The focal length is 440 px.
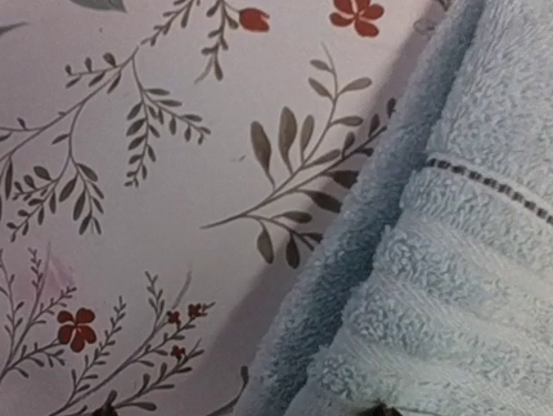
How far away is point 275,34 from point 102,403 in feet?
0.41

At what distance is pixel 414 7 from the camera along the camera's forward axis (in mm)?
122

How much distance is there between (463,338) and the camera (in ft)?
0.33

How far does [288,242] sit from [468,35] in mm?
81

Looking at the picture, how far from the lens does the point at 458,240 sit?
9.7 cm

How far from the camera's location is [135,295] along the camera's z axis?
0.12 meters

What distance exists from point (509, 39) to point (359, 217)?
6.7 centimetres

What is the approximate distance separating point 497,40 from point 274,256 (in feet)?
0.29

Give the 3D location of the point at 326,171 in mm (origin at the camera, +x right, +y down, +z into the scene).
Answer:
(14, -10, 120)

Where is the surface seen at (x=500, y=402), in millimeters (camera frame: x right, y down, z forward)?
(63, 53, 103)

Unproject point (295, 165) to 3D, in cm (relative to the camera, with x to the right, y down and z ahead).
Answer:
(0.5, -1.2, 12.0)

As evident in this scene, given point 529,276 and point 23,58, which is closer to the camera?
point 529,276

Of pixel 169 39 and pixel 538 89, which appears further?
pixel 169 39

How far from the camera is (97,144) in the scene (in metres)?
0.12

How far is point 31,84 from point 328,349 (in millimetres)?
123

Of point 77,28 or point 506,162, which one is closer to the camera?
point 506,162

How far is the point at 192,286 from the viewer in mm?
119

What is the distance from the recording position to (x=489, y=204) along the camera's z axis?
97 millimetres

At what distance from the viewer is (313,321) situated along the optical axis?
0.355 ft

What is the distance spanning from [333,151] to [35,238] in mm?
94

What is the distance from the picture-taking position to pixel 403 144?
0.11 m
